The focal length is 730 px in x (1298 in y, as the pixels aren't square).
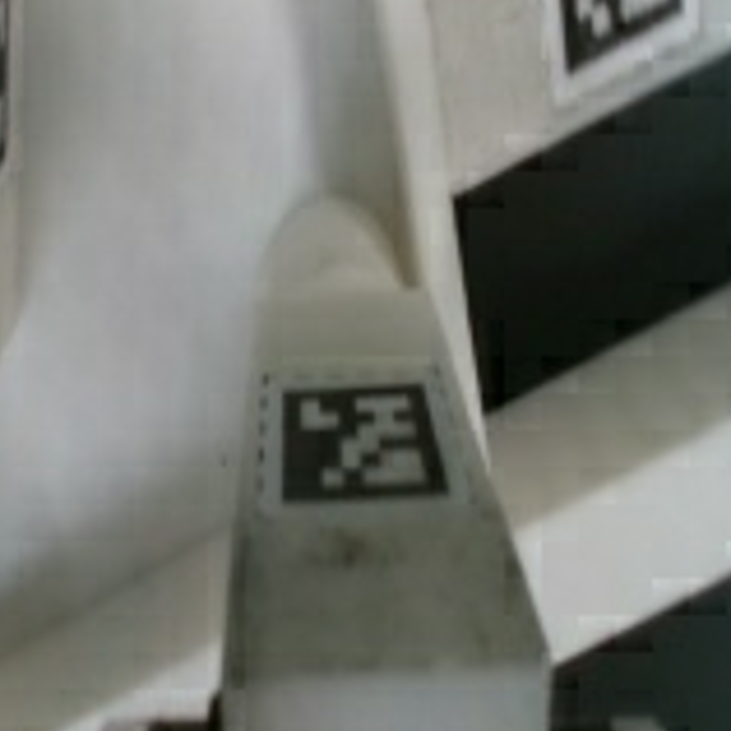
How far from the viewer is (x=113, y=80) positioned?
0.144 meters

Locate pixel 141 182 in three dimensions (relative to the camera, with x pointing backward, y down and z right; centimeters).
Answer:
(-14.9, -2.1, -4.6)

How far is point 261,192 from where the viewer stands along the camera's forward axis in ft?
0.499

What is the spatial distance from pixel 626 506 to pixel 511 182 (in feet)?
0.146

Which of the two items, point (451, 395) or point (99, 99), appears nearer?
point (451, 395)

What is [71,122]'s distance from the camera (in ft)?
0.476

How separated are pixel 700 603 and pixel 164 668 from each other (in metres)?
0.132

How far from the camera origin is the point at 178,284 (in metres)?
0.155

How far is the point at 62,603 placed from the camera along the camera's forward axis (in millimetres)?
168

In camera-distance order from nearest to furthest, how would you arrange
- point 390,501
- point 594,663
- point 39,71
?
point 390,501 < point 39,71 < point 594,663

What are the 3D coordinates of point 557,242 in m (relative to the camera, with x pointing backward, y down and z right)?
(-0.164, -0.015, 0.042)

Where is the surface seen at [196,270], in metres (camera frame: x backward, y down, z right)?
(-0.154, -0.011, -0.036)

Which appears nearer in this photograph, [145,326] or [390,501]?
[390,501]

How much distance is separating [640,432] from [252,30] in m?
0.091

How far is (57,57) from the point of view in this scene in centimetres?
14.2

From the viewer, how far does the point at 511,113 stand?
0.420 ft

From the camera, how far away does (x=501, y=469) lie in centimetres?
15.9

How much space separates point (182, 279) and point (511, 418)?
75mm

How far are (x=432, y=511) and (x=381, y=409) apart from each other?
15mm

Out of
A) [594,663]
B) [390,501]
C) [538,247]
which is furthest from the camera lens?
[594,663]

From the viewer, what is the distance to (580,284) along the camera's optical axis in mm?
166

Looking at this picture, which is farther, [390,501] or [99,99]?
[99,99]

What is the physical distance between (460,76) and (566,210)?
4.7cm
